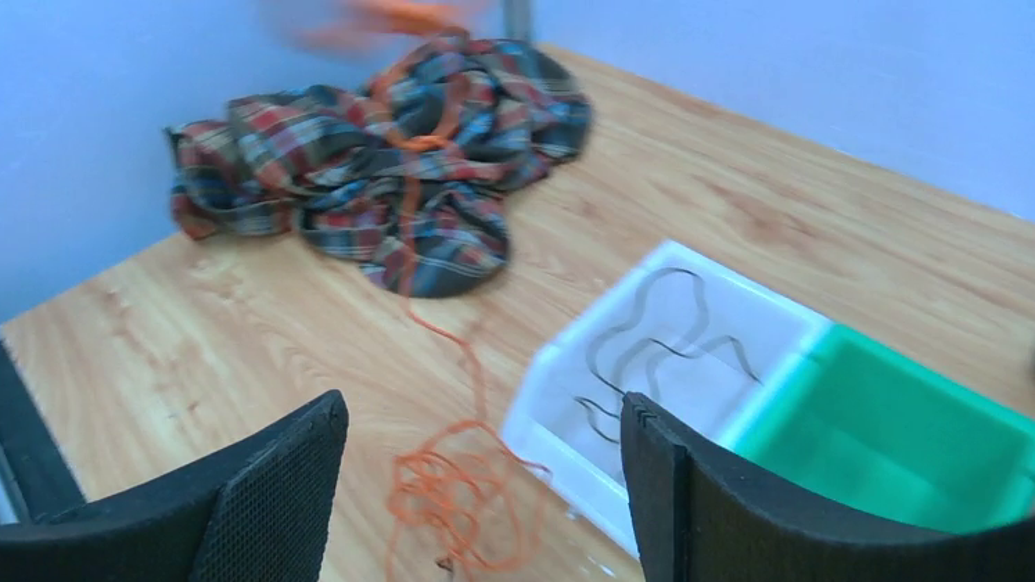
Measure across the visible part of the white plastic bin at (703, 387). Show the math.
Actual size ≈ 18.4 cm
Edges: (555, 490), (742, 276)
Apparent size = √((742 − 555)² + (490 − 276)²) = 284 px
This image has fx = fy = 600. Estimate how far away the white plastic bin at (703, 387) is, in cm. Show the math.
Distance = focal length × actual size ÷ apparent size = 600 × 18.4 ÷ 284 = 38.9 cm
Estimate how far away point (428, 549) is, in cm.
36.8
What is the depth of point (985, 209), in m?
0.534
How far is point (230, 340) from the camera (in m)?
0.493
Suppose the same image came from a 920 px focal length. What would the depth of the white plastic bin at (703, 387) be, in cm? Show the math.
Distance = focal length × actual size ÷ apparent size = 920 × 18.4 ÷ 284 = 59.6 cm
